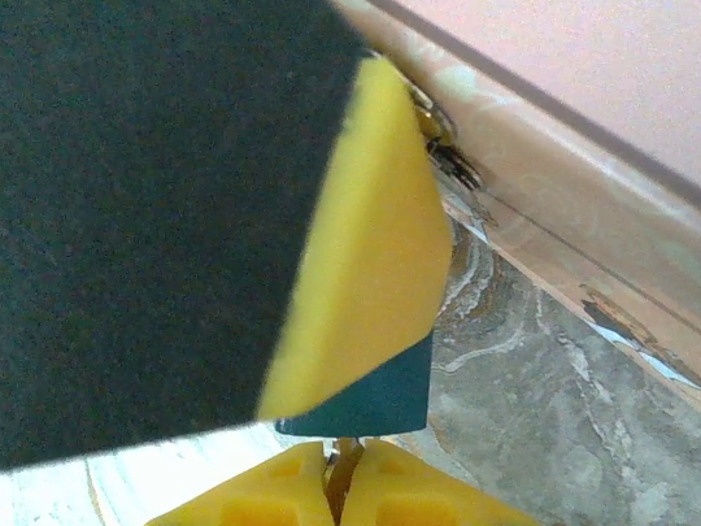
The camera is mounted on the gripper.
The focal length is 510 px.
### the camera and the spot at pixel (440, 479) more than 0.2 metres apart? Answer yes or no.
no

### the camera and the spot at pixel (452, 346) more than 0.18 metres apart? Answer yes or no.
no

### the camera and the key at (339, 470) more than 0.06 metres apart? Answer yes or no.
yes

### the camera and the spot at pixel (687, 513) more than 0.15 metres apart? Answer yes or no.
no

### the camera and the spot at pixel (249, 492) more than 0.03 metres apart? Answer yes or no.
yes

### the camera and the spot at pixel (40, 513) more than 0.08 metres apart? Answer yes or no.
yes

